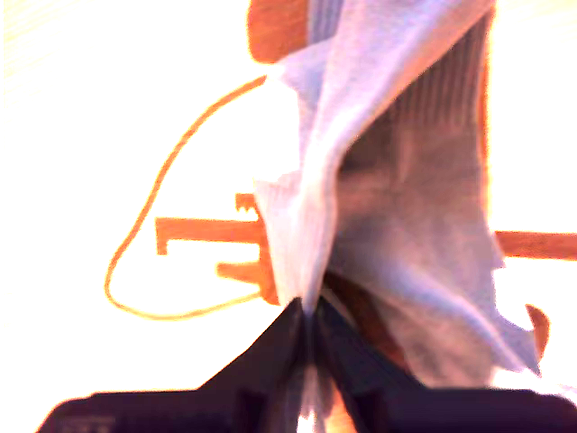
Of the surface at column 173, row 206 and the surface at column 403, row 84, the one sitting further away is the surface at column 173, row 206.
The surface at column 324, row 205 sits 14.4 cm from the camera.
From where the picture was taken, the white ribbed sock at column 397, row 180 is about 16.7 cm away.
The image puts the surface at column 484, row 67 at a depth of 15.7 cm.
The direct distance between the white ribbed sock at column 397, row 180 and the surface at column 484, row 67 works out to 5.3 cm.
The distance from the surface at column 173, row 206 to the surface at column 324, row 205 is 8.6 cm.
